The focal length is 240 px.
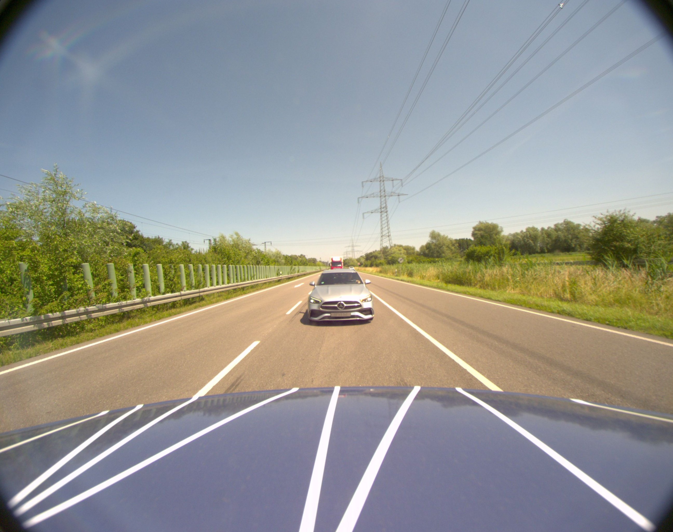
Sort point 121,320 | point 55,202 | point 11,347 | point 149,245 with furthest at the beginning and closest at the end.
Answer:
point 149,245 > point 55,202 > point 121,320 > point 11,347

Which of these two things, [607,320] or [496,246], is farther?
[496,246]

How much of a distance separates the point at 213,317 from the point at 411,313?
22.9 feet

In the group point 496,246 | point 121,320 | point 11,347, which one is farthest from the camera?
point 496,246

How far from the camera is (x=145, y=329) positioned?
7174 mm

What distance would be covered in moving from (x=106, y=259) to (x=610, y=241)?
2743 cm

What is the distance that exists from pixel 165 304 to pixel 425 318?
9.45 m

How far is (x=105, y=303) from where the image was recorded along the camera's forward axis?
277 inches

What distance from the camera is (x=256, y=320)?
25.5ft

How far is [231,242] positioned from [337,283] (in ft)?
67.1

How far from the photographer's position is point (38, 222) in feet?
26.8

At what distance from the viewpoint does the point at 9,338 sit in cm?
476

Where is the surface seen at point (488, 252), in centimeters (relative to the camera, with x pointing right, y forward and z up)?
(1641, 2576, 174)

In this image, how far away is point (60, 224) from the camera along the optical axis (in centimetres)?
865

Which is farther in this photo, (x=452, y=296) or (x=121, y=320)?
(x=452, y=296)

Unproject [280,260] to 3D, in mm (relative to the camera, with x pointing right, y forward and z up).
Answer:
(-9927, 40988, 1476)

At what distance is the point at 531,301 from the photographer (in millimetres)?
8803

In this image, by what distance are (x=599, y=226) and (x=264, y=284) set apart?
25.4m

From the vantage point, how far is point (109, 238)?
11.0 metres

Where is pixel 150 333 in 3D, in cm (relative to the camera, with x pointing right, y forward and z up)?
(-529, 667, -183)

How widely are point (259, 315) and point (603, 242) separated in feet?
67.5

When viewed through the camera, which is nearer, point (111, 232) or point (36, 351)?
point (36, 351)

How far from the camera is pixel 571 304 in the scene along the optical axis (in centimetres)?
814
